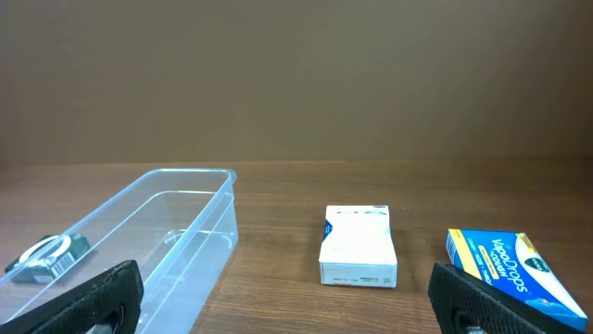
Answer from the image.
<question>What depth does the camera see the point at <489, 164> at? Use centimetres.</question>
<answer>55.0</answer>
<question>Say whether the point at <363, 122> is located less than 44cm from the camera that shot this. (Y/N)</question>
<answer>N</answer>
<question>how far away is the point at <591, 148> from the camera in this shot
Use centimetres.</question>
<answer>52.8</answer>
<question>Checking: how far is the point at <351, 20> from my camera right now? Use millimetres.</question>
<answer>498</answer>
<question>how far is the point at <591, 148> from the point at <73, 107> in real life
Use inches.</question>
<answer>40.5</answer>
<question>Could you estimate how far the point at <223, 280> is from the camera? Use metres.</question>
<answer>0.350</answer>
